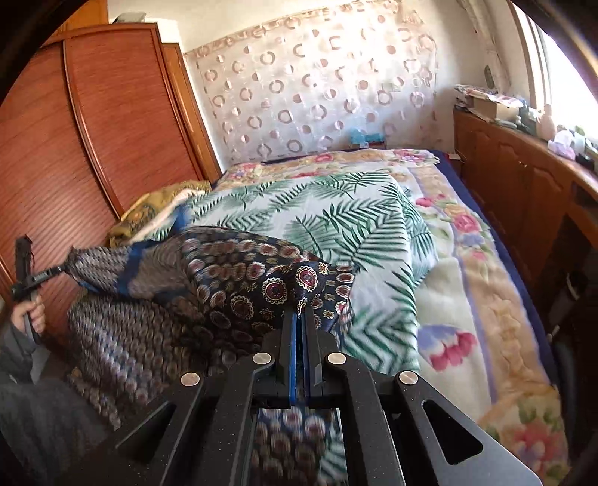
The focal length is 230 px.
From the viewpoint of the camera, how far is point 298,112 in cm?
179.6

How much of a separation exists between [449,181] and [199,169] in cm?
147.6

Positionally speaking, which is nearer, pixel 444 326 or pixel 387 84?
pixel 444 326

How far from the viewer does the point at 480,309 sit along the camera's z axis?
1.231 feet

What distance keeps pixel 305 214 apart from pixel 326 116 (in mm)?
1859

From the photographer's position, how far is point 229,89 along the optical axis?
68.20 inches

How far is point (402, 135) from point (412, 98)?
36.1 centimetres

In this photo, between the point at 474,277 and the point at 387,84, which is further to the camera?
the point at 387,84

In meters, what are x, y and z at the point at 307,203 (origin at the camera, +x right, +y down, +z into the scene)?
(0.013, -0.078, 0.348)

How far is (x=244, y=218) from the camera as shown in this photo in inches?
14.20

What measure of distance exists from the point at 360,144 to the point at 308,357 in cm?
194.5

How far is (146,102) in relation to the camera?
89.2cm

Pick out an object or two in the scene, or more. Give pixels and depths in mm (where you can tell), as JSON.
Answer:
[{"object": "floral blanket", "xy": [486, 317], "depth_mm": 356}, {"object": "low wooden cabinet", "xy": [515, 179]}, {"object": "bed", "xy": [467, 262], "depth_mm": 480}, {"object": "palm-leaf throw", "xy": [336, 224]}]

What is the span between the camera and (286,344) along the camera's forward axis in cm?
8.3

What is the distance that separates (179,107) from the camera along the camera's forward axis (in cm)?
113.6

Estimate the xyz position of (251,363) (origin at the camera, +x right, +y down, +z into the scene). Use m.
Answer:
(-0.016, 0.036, 0.073)

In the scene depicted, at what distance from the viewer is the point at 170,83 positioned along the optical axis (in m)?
1.009

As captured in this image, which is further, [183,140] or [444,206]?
[183,140]
